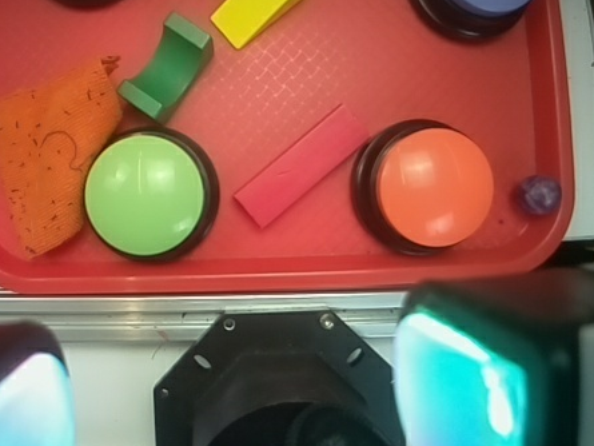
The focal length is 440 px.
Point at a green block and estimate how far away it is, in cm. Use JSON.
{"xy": [171, 67], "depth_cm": 27.9}
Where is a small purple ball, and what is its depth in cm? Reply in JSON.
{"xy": [537, 195], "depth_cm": 27.5}
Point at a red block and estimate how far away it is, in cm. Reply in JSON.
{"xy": [302, 167], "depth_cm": 27.6}
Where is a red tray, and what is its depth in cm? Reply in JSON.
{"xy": [529, 67], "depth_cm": 29.7}
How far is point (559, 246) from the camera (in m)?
0.30
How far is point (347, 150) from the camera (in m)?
0.28
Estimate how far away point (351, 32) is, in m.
0.29
